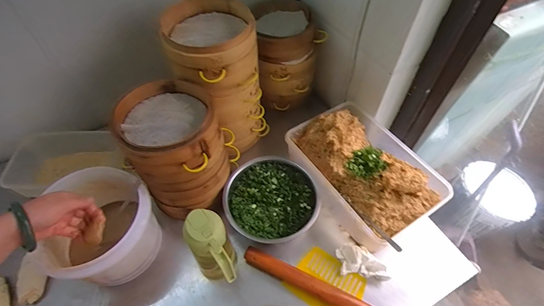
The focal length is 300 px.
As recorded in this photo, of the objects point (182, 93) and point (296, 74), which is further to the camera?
point (296, 74)

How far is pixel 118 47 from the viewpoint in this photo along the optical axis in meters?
0.690

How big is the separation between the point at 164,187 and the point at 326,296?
35.5 centimetres

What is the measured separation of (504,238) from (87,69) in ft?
6.128

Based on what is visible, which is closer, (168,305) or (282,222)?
(168,305)

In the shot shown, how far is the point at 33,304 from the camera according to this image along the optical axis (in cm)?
54.8

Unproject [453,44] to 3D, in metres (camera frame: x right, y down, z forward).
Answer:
(0.345, -0.206, 0.567)

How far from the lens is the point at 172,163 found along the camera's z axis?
1.597ft

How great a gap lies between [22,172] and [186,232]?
529 millimetres

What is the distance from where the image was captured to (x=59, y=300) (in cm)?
55.0

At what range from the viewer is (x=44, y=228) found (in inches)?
16.95

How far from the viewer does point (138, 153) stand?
1.537 feet

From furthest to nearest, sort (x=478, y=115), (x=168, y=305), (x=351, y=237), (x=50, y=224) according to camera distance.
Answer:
(x=478, y=115), (x=351, y=237), (x=168, y=305), (x=50, y=224)

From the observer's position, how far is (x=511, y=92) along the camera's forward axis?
1.142 meters

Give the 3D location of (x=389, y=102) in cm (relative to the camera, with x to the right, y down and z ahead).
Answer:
(27.7, -11.8, 70.5)

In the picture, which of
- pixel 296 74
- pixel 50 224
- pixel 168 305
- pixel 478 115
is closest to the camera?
pixel 50 224

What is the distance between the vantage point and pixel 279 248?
2.109 feet

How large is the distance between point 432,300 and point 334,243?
0.204 m

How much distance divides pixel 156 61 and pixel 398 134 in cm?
69.3

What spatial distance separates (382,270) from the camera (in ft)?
1.884

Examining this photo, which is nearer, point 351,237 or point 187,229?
point 187,229

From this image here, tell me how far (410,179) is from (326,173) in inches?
7.13

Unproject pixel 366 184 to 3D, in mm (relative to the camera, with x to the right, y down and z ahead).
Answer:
(206, 68, 648)
